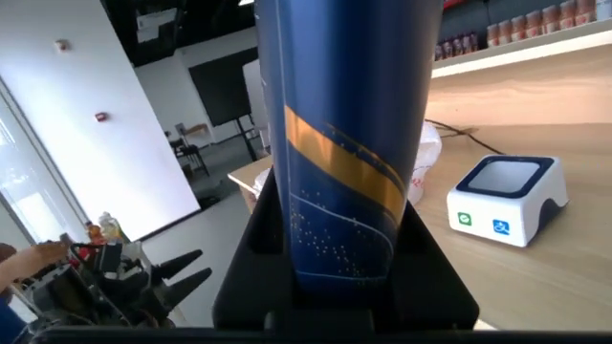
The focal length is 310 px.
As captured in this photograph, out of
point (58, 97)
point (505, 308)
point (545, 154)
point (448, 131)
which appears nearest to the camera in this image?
point (505, 308)

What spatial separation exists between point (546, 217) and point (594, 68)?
0.324 meters

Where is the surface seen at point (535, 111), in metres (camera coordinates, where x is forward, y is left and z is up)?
(0.593, -0.444, 0.117)

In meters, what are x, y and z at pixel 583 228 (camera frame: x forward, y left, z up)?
(0.319, -0.288, -0.058)

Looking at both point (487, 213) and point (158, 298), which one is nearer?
point (487, 213)

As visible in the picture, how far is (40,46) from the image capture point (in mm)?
2718

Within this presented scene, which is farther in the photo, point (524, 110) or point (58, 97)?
point (58, 97)

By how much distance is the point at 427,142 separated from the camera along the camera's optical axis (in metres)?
0.492

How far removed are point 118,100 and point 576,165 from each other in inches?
136.30

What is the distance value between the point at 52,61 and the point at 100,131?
0.704 meters

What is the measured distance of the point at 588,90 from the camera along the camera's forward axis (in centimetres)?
50.5

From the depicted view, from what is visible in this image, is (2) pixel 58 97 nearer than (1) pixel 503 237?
No

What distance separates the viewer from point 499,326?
263 mm

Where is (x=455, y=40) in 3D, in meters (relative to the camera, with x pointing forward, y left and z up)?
(2.069, -1.008, 0.883)

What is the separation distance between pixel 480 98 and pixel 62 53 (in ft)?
11.330

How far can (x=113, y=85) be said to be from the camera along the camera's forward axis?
117.36 inches

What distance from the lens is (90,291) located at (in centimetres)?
41.6

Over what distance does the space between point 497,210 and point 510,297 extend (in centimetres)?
8.7

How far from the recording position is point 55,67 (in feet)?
9.114

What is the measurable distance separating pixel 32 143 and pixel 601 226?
3732mm

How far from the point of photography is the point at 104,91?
116.43 inches

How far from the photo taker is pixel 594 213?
332 millimetres

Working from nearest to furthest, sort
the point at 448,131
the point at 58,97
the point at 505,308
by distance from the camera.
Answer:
the point at 505,308 < the point at 448,131 < the point at 58,97
